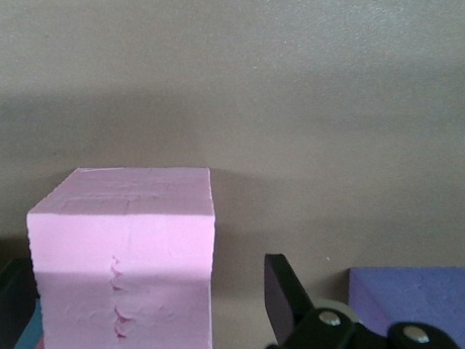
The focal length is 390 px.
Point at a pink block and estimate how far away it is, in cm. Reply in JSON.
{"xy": [122, 265], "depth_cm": 13.2}
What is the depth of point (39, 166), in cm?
18.7
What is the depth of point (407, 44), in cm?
17.2
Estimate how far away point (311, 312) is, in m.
0.108
